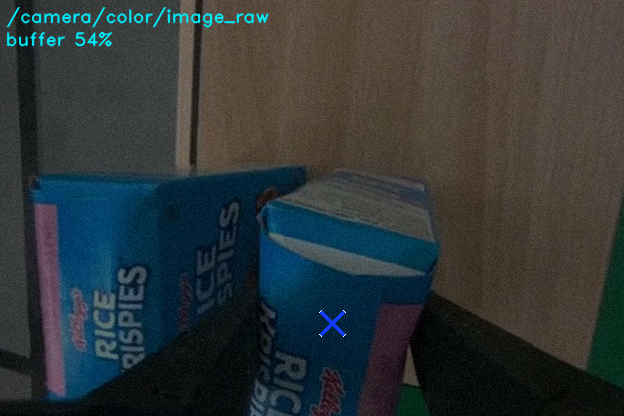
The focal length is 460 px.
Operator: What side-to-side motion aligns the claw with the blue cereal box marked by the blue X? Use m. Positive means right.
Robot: -0.002
